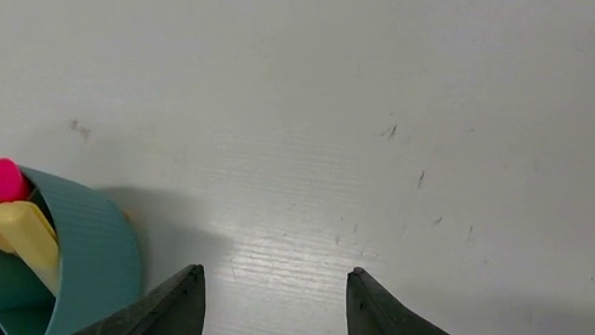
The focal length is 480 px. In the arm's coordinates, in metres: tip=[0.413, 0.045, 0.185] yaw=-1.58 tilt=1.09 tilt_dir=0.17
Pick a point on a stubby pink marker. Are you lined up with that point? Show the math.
Stubby pink marker: pixel (10, 186)
Going straight down, the gripper lands at: (371, 292)
Gap right in the image ≈ -0.183 m
Gap up in the image ≈ 0.057 m
Image right, in the arm's axes = (cos(yaw), sin(yaw)) = (cos(-1.58), sin(-1.58)) = (-0.009, -1.000)
Image up, in the arm's axes = (-sin(yaw), cos(yaw)) = (1.000, -0.009)
Move = gap right * image right + gap up * image up = -0.183 * (-0.009, -1.000) + 0.057 * (1.000, -0.009) = (0.059, 0.182) m
Goal = tip + move = (0.413, 0.045) + (0.059, 0.182) = (0.472, 0.227) m
Length of the move = sqrt(0.059^2 + 0.182^2) = 0.191 m
Lined up (within 0.02 m)? 0.191 >= 0.02, so no
